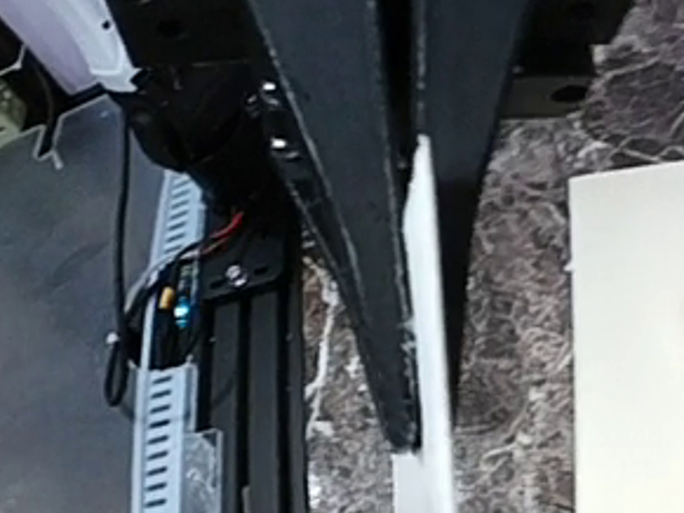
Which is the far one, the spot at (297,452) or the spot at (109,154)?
the spot at (109,154)
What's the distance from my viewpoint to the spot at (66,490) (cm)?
52.8 centimetres
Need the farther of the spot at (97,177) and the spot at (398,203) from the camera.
the spot at (97,177)
